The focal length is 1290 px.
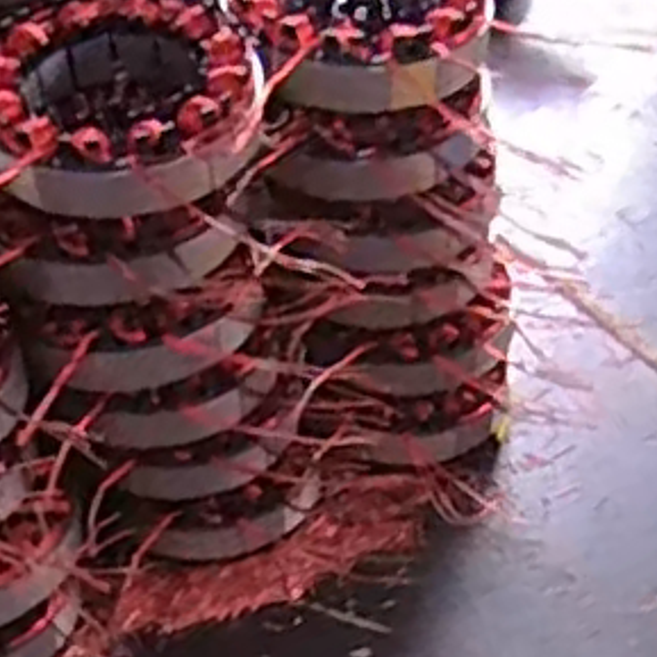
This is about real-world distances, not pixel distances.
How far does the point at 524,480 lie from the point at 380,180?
153 mm

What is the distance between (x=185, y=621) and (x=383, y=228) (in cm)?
16.1

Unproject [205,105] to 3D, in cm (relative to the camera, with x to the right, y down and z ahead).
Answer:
(-3.6, -6.4, 38.4)

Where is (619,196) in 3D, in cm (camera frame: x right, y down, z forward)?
(15.2, -6.8, 68.8)

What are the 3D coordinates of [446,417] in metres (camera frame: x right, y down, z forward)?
(0.047, 0.036, 0.514)

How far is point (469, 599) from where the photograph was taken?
475mm

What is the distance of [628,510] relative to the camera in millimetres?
512

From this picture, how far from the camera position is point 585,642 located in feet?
1.507

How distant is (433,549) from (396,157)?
0.153m

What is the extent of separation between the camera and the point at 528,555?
0.493 m

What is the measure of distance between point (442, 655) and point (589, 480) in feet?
0.365

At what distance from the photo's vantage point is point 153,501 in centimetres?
47.0

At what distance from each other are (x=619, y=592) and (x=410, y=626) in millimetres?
82

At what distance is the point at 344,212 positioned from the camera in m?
0.451

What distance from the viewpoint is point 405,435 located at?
1.661ft

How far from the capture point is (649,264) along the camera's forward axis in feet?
2.100

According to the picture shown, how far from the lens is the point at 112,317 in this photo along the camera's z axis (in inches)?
15.95
